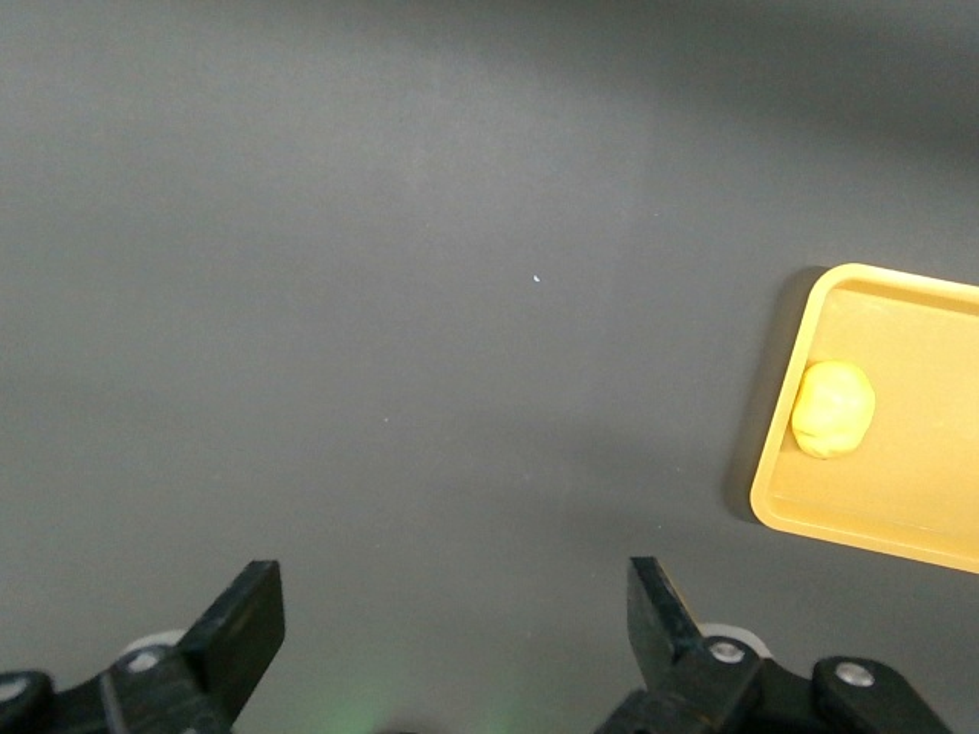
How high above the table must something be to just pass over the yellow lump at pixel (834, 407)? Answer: approximately 5.1cm
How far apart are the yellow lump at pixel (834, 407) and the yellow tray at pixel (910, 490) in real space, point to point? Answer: approximately 14.5cm
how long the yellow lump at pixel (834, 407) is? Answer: approximately 9.3cm
